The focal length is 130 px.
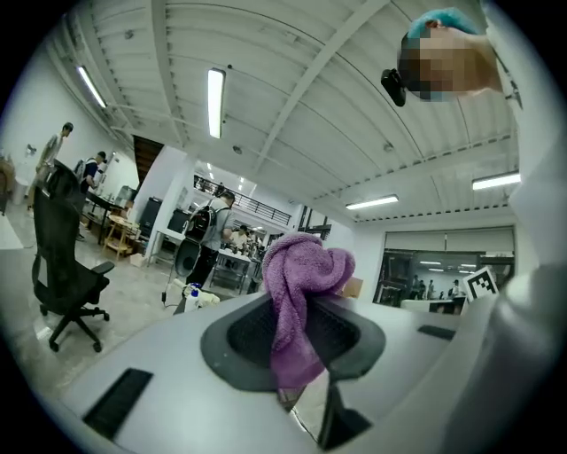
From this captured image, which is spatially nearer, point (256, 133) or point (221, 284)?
point (256, 133)

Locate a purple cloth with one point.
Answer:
[303,302]

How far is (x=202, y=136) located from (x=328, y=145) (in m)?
2.533

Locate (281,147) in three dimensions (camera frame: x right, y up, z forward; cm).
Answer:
(-8.7, 141.2, 218.5)

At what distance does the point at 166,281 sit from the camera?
173.9 cm

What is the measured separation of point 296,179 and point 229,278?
2.821 m

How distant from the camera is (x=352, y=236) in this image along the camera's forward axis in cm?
446.6

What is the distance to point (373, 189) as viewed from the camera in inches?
91.91

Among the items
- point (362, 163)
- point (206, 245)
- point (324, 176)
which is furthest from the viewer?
point (324, 176)

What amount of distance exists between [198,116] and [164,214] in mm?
2019

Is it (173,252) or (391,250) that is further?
(391,250)

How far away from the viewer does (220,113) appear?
4.360 ft

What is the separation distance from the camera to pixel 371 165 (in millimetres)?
1886

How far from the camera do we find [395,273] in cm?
303.4

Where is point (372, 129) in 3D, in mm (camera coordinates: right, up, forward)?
(1090, 1233, 1290)

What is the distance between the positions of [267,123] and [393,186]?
7.910ft

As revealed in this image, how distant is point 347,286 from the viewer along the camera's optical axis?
3796 mm

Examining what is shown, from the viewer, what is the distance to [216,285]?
252.6 cm
